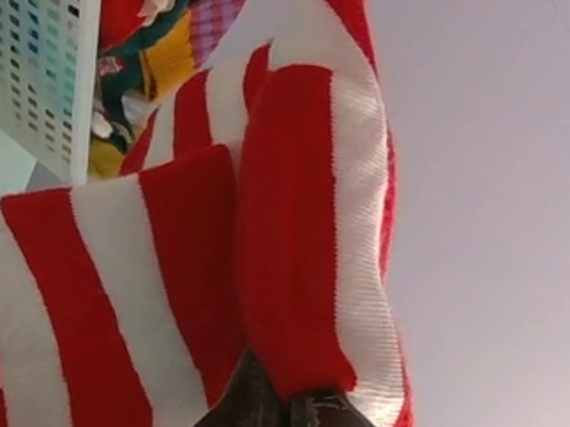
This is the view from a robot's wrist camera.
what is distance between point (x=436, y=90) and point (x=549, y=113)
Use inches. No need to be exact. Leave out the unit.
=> 5
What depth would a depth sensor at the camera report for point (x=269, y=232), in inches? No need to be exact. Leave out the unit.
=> 5
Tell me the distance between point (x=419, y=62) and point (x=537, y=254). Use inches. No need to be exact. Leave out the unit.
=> 9
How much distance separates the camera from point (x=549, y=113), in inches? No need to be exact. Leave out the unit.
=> 30
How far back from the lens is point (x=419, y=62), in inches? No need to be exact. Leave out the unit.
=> 30
